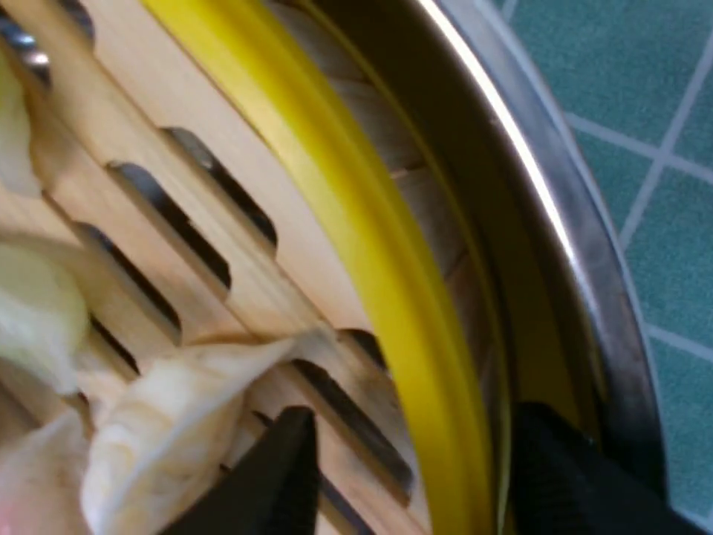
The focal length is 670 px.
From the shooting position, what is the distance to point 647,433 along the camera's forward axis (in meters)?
0.090

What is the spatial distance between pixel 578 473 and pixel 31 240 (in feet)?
0.348

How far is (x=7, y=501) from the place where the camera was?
5.19 inches

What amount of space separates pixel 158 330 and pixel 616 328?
0.081 metres

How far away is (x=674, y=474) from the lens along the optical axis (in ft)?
0.540

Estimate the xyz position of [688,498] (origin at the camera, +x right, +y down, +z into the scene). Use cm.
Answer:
(8.3, 5.8, 16.5)

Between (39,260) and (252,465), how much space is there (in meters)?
0.062

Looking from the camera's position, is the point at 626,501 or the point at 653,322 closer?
the point at 626,501

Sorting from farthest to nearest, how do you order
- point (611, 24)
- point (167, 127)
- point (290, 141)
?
point (611, 24) → point (167, 127) → point (290, 141)

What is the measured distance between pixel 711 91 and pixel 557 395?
0.291 ft

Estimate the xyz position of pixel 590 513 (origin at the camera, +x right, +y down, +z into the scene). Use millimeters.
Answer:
(28, 29, 79)

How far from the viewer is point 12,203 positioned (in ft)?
0.432

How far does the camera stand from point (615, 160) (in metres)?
0.160

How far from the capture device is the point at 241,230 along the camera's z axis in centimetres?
12.3

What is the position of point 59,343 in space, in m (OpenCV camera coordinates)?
(-0.053, 0.014, 0.123)

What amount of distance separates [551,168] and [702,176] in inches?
3.62

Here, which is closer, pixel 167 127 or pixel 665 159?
pixel 167 127

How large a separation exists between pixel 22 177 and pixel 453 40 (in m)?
0.087

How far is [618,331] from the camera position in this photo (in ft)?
0.289

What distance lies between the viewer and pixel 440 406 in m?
0.079

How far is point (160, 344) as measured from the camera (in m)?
0.127

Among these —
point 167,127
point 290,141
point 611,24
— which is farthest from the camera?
point 611,24

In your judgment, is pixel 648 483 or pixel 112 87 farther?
pixel 112 87
